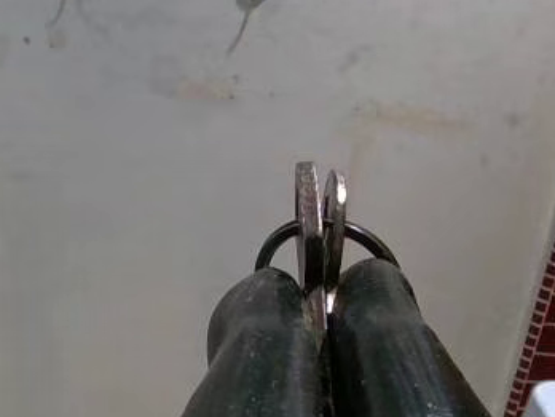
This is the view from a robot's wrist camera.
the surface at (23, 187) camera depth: 92 centimeters
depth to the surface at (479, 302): 94 centimeters
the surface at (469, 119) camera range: 88 centimeters
